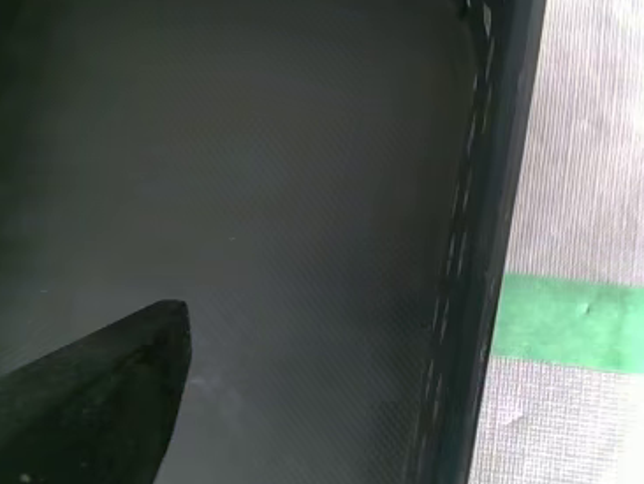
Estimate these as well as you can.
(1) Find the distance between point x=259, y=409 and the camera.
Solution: 15.6 centimetres
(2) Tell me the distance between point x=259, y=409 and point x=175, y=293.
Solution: 3.3 centimetres
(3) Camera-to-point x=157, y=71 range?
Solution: 16.5 centimetres
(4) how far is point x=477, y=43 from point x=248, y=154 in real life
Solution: 5.8 centimetres
